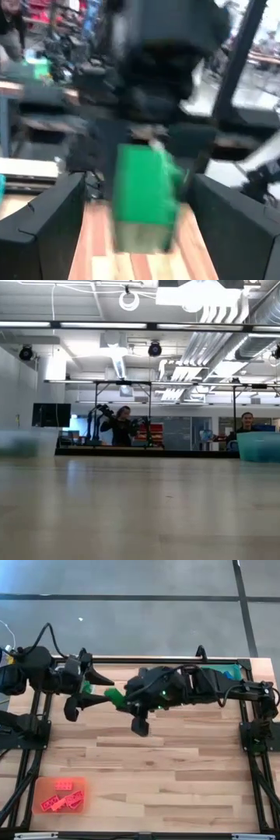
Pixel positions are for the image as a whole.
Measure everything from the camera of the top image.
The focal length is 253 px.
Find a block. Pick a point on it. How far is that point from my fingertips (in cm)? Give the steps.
Where the fingertips would meet: at (143, 186), depth ≈ 11.0 cm
Block: at (146, 197), depth ≈ 9.5 cm
Ahead = object depth - fingertip depth = 9.5 - 11.0 = -1.5 cm
Right of the fingertips ≈ 0.0 cm
Down from the fingertips ≈ 0.2 cm
Total distance = sqrt(ahead^2 + right^2 + down^2) = sqrt((-1.5)^2 + 0.0^2 + 0.2^2) = 1.5 cm
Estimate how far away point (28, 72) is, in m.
1.812
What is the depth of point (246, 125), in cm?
17.9
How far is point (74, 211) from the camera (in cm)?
8.6
